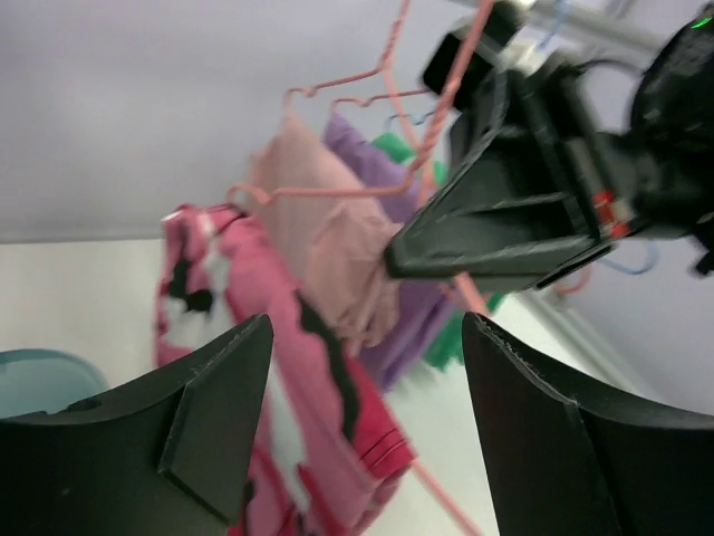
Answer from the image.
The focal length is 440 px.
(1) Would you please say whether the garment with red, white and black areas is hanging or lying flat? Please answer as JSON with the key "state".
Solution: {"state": "hanging"}
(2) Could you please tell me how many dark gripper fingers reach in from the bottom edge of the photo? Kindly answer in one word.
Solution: Two
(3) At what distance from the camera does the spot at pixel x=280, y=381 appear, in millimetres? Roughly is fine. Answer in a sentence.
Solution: The distance between the camera and the spot at pixel x=280, y=381 comes out to 272 millimetres.
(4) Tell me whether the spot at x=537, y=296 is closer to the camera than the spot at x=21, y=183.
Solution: No
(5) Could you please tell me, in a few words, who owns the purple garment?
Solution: Sorry, the photo can't show that.
